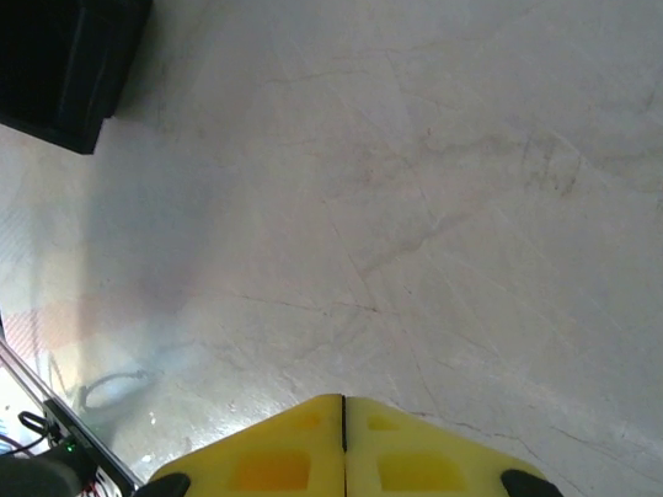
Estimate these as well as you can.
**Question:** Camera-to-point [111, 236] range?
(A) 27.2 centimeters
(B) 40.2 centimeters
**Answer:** B

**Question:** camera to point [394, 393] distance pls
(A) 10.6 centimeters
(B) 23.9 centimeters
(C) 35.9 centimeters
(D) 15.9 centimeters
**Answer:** B

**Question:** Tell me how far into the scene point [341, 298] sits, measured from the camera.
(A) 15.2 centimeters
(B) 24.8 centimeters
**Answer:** B

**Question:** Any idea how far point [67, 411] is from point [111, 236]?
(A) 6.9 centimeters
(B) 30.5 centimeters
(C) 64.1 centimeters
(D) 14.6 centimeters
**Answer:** B

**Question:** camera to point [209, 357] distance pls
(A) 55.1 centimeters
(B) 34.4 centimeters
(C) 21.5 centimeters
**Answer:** B

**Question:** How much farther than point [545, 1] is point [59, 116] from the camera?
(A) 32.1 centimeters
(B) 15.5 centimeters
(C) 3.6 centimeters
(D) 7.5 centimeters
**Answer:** B

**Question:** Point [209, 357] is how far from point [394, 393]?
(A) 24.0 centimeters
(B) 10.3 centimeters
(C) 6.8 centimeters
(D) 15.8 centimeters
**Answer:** D

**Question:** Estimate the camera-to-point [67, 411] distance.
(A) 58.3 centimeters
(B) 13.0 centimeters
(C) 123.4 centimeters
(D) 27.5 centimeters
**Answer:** A

